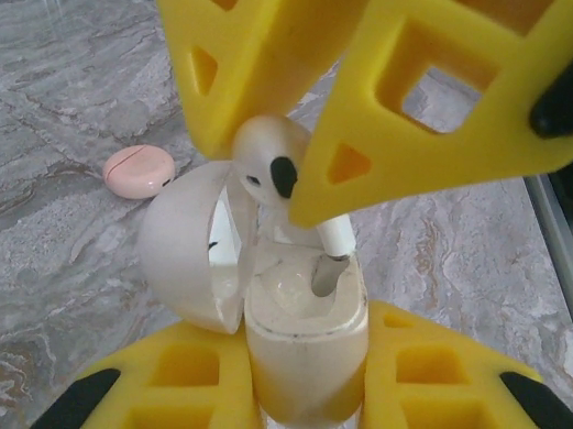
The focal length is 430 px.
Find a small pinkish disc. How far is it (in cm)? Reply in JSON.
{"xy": [141, 169], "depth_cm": 30.4}
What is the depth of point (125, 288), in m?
0.249
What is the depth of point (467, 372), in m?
0.061
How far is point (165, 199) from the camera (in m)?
0.072
